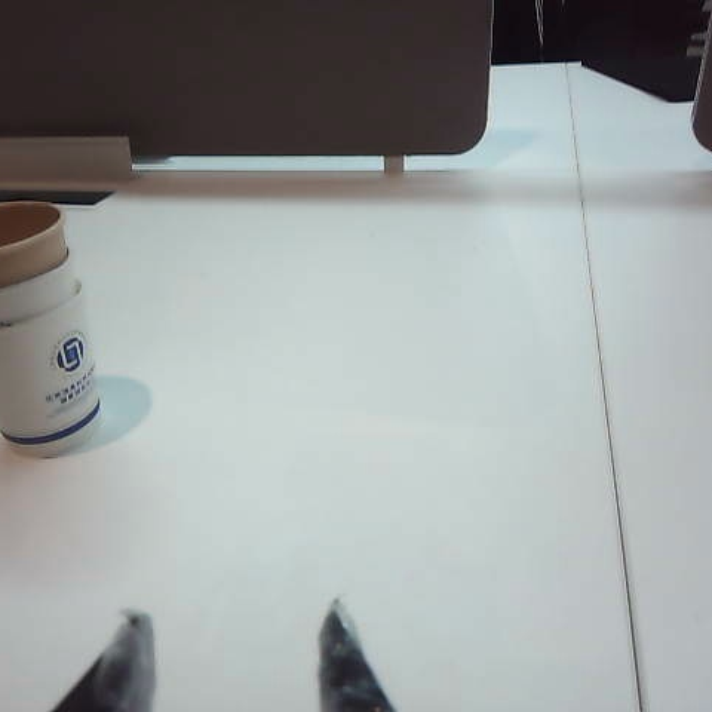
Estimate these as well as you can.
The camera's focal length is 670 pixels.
How far must you still advance to be level with the inner white cup near [17, 303]?
Options: 64 millimeters | 120 millimeters | 223 millimeters | 35 millimeters
223 millimeters
Am I to the right of the inner white cup near [17, 303], meaning I should slide left?
Options: Yes | No
Yes
How far past the fingertips, in the pointing direction, is the brown cup near [9, 230]?
Options: 142 millimeters | 283 millimeters
283 millimeters
